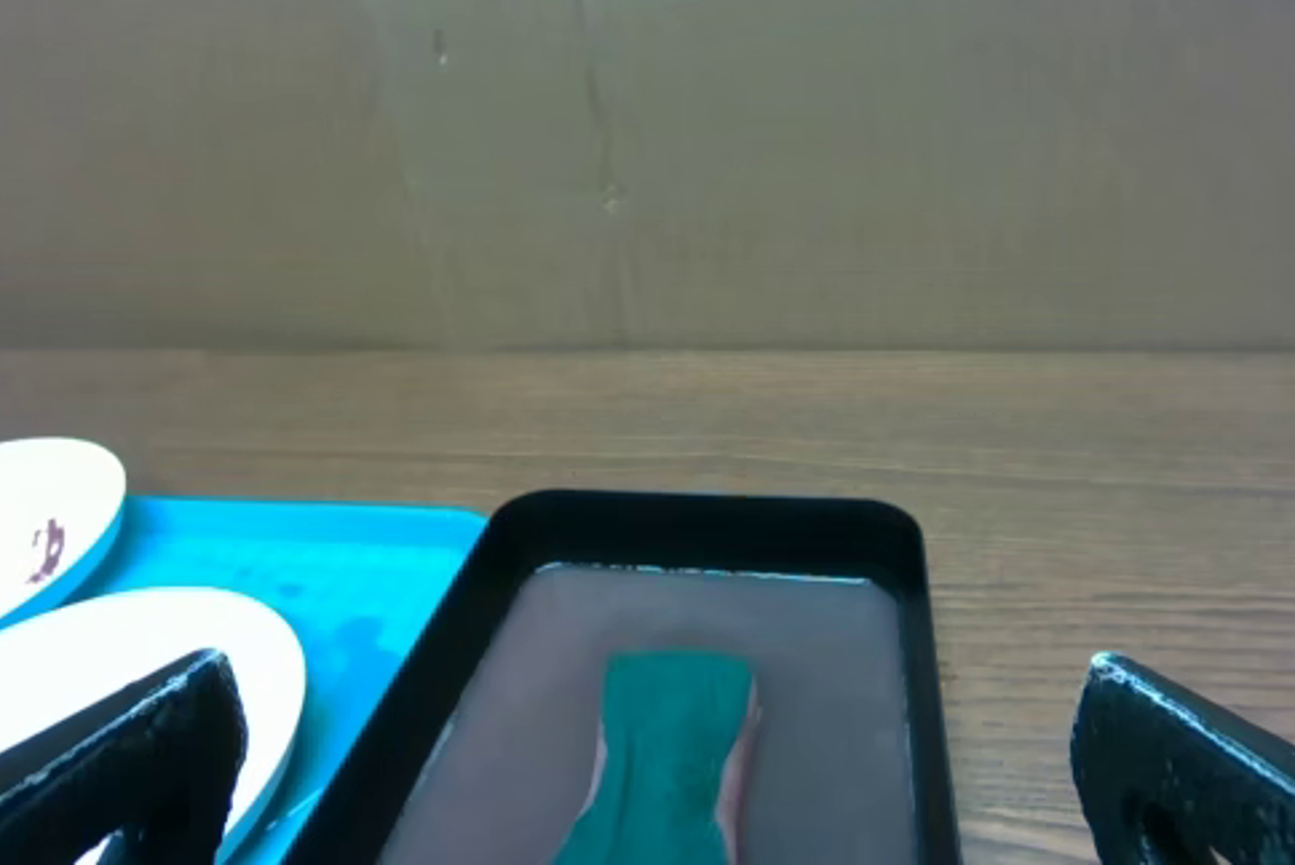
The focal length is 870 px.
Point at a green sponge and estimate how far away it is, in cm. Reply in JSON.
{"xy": [675, 692], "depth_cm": 30.0}
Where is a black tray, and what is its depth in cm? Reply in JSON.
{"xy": [806, 539], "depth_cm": 38.5}
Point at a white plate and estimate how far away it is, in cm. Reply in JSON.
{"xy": [14, 681], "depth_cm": 36.1}
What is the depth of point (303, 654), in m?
0.34
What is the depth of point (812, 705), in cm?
32.4
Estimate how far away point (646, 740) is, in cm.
28.4
